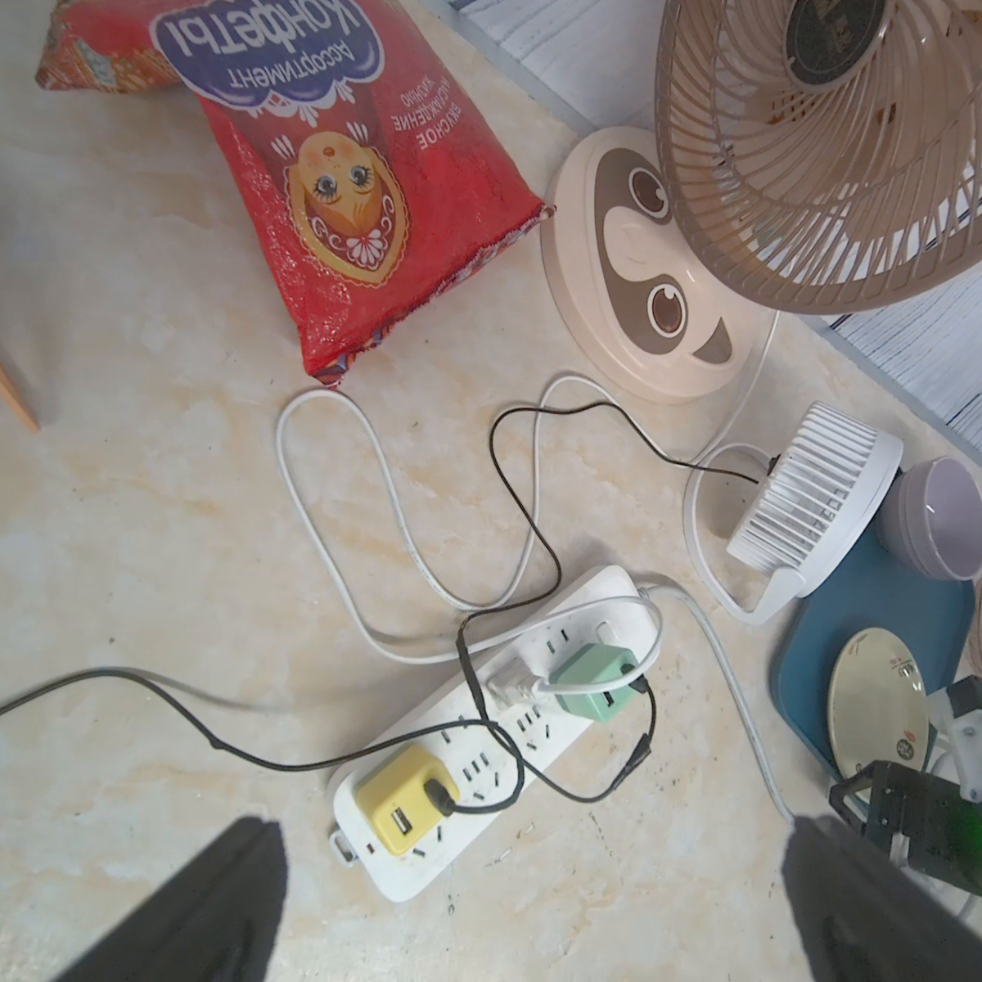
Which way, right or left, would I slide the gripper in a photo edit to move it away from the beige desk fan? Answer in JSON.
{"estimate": "left"}

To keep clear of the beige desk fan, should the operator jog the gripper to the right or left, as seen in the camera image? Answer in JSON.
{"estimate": "left"}

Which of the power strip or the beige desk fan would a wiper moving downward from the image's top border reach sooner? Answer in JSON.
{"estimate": "the beige desk fan"}

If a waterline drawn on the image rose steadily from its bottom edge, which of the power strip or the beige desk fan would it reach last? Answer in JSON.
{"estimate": "the beige desk fan"}

